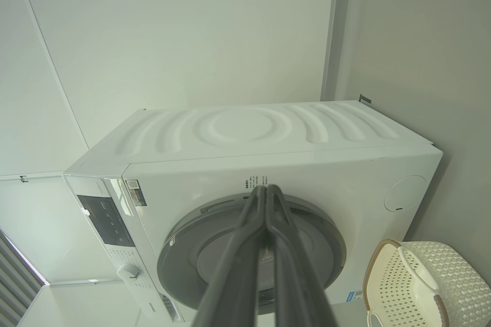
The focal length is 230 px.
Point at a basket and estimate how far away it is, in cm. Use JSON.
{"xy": [429, 285], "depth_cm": 40.7}
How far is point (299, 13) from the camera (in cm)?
85.0
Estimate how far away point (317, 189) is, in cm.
48.3
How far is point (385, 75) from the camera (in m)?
0.71
